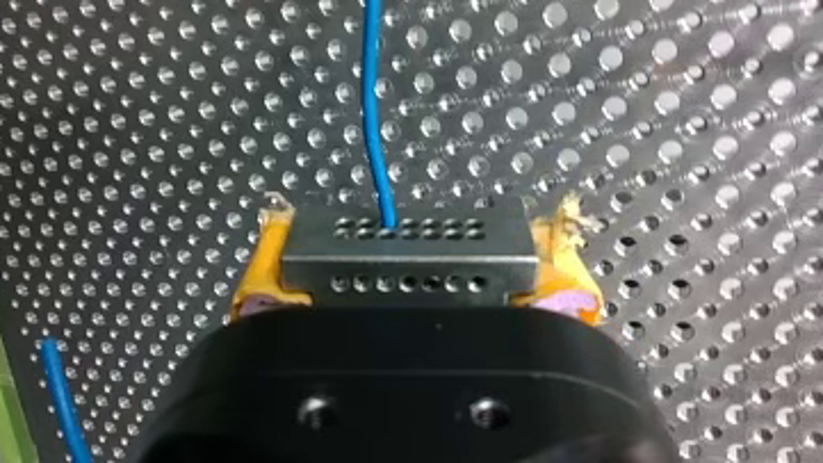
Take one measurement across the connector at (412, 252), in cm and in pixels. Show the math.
Actual span ≈ 4.1 cm
Opposite edges: (281, 252), (534, 252)
Apparent span = 534 - 281 = 253 px
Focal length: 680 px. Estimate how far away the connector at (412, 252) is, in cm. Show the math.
Depth = focal length * actual span / apparent span = 680 * 4.1 / 253 = 11.0 cm
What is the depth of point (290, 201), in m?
0.35
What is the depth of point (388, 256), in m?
0.11
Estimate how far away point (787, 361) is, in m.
0.28
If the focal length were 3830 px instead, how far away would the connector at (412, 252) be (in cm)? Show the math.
Depth = focal length * actual span / apparent span = 3830 * 4.1 / 253 = 62.1 cm
